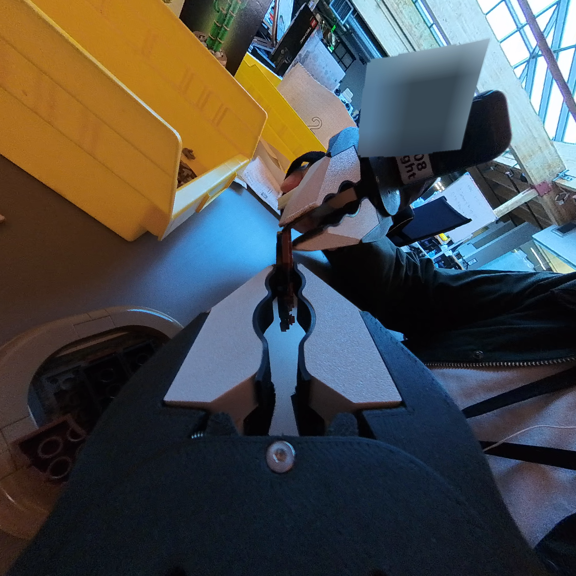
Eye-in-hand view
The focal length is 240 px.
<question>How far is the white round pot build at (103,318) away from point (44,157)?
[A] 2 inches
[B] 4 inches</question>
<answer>B</answer>
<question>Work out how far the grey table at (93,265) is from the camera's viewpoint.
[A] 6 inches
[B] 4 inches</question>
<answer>A</answer>
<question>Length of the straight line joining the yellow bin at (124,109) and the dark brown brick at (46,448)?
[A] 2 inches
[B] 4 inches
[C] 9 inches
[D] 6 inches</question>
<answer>D</answer>
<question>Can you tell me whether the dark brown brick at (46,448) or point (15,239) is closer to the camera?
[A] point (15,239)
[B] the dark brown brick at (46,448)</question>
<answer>B</answer>
